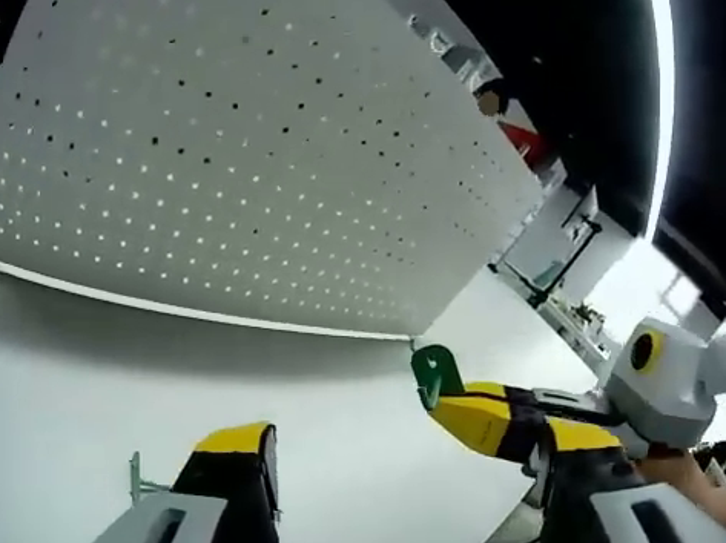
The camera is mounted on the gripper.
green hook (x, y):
x=436, y=371
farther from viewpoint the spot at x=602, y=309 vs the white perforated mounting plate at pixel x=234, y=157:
the spot at x=602, y=309
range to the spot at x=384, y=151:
318 mm
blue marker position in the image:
can't see any blue marker
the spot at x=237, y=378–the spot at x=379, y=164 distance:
270 mm
